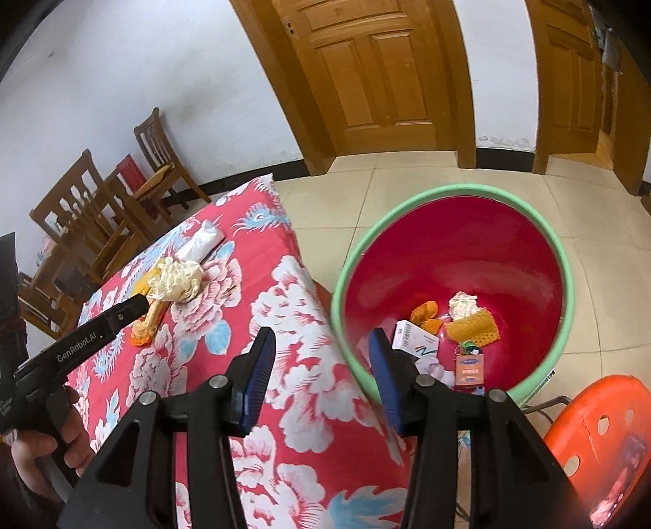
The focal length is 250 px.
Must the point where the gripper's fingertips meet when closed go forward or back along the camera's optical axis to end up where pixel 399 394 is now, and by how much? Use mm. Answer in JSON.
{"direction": "back", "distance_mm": 56}

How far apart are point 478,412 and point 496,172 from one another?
1.387 meters

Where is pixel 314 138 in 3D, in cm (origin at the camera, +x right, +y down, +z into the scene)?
(-5.4, -77.2, 133.1)

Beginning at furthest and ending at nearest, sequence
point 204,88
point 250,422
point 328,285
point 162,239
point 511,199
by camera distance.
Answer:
point 204,88 > point 328,285 > point 162,239 > point 511,199 > point 250,422

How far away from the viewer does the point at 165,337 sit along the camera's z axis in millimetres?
244

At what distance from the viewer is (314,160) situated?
1404 mm

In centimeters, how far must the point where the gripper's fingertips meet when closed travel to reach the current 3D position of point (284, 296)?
10.3

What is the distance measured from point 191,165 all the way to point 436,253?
200.5 centimetres

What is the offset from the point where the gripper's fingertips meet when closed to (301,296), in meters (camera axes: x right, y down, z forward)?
(-0.020, -0.013, 0.088)

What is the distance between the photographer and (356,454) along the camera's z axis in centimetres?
12.5

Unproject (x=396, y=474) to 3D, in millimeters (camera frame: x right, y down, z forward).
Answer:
(45, 128, 112)

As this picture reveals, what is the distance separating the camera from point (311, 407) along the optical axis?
0.154m

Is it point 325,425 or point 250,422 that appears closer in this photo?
point 250,422

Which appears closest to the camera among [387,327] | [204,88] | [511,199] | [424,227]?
[511,199]

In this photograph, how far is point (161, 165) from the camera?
158.6cm

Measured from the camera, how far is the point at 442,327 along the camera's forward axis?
1.325ft

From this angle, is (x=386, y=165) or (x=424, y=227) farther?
(x=386, y=165)

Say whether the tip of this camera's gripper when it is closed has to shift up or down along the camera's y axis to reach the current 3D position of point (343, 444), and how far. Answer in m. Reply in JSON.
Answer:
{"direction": "down", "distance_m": 0.075}

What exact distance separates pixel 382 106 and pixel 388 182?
0.479 m

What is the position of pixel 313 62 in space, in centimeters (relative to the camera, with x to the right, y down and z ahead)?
(-6.1, -117.1, 105.1)

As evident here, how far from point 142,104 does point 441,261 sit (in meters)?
2.199

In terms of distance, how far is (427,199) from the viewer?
271 millimetres

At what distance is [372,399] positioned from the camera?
0.168 m

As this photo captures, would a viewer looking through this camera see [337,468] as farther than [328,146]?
No

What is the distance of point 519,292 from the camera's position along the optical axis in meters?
0.262

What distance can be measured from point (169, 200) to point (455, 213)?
7.818 feet

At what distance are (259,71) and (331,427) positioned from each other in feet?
4.854
